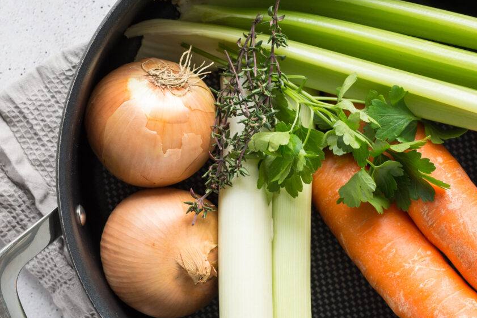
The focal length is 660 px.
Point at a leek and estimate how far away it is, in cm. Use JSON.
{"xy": [245, 273], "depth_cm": 39.3}
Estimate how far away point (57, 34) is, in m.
0.474
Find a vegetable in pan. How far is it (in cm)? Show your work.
Pixel: (152, 121)
Opposite edges: (109, 170), (198, 68)
Size in the image = √((198 − 109)² + (170 − 68)²) = 135 px
Physical size ≈ 7.9 cm
Distance from the camera = focal length × physical size / size in the image = 660 × 7.9 / 135 = 38.6 cm
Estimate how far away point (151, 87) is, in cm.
38.5
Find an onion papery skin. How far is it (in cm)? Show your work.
Pixel: (160, 253)
Opposite edges: (135, 193), (186, 314)
Size in the image = √((186 − 135)² + (314 − 193)²) = 131 px
Physical size ≈ 7.9 cm
Distance from the camera = focal length × physical size / size in the image = 660 × 7.9 / 131 = 39.8 cm
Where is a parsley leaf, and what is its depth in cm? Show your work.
Pixel: (393, 117)
Opposite edges: (381, 97), (404, 141)
Size in the image = √((404 − 381)² + (141 − 97)²) = 50 px
Physical size ≈ 2.9 cm
Distance from the camera = focal length × physical size / size in the image = 660 × 2.9 / 50 = 38.3 cm
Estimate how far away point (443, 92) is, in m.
0.378
